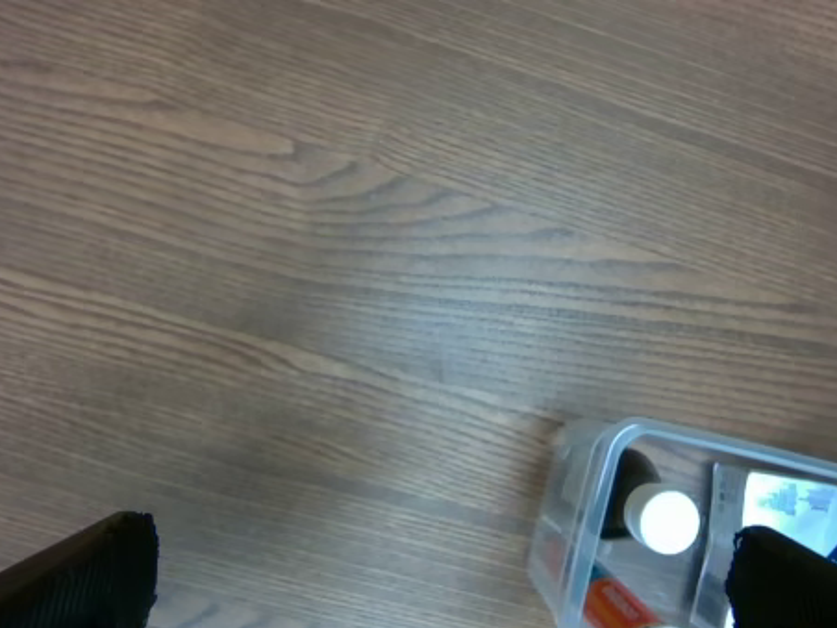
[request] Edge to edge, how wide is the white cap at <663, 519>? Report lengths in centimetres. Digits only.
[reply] 3.5
